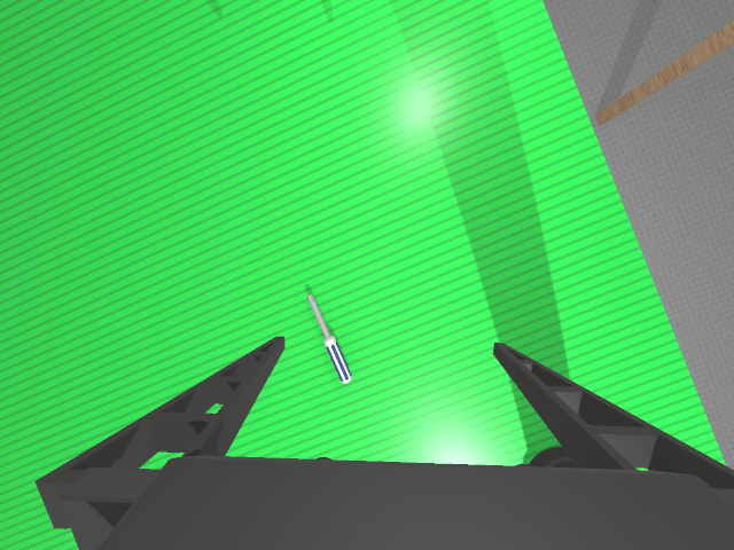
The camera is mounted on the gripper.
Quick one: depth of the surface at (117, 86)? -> 334 millimeters, roughly.
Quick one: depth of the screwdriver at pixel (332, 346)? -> 320 millimeters, roughly.
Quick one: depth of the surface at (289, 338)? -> 339 millimeters, roughly.
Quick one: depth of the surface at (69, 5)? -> 332 millimeters, roughly.
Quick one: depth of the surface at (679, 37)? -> 1126 millimeters, roughly.
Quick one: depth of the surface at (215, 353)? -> 344 millimeters, roughly.
